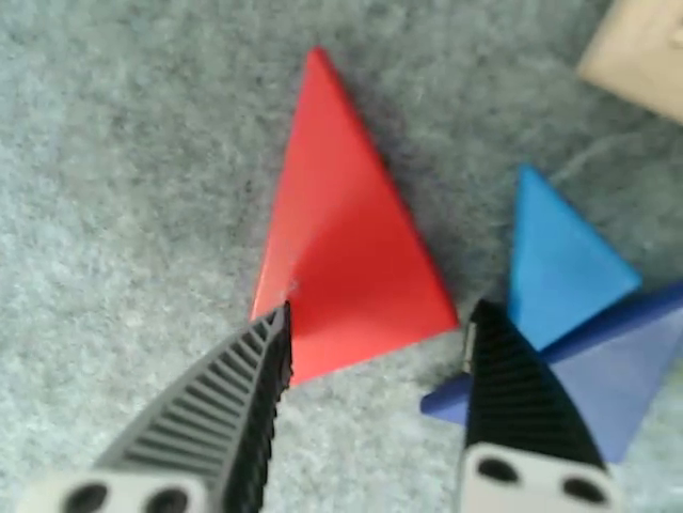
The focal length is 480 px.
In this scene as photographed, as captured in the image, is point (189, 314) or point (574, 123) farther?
point (189, 314)

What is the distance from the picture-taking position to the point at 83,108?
0.388ft

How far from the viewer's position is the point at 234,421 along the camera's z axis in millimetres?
87

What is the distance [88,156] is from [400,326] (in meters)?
0.09

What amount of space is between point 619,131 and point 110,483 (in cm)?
10.9

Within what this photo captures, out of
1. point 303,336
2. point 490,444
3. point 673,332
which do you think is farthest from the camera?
point 303,336

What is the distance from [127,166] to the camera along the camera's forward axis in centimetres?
12.2

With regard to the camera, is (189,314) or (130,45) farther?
(189,314)

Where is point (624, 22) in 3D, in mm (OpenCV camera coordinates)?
(50, -41, 84)

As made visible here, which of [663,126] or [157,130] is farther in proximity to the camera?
[157,130]

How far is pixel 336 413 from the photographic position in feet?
0.45

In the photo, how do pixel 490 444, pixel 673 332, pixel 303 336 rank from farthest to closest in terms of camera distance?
pixel 303 336
pixel 673 332
pixel 490 444

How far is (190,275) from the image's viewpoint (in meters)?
0.13

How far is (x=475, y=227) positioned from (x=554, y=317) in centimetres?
2.6

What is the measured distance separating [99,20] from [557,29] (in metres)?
0.10

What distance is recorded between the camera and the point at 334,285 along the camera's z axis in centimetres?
11.6

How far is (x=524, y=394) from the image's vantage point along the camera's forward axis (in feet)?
0.30

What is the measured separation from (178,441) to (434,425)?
0.07 metres

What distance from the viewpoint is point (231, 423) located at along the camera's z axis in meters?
0.09

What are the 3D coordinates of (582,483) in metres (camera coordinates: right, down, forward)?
(0.036, 0.033, 0.071)

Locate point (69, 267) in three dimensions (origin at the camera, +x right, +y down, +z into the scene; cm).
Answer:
(-7.7, 0.3, 13.8)

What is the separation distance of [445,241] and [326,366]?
0.147 feet

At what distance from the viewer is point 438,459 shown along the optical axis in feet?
0.45
